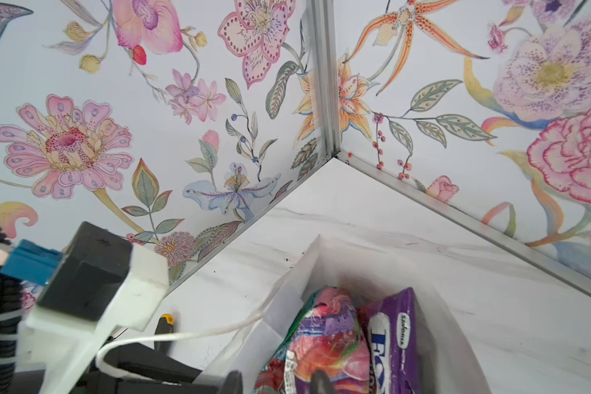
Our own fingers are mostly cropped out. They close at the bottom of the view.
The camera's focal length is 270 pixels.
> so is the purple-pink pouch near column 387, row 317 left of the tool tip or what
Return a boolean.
False
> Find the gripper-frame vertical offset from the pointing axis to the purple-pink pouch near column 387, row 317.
Down by 0.062 meters
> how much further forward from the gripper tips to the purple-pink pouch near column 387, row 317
~0.095 meters
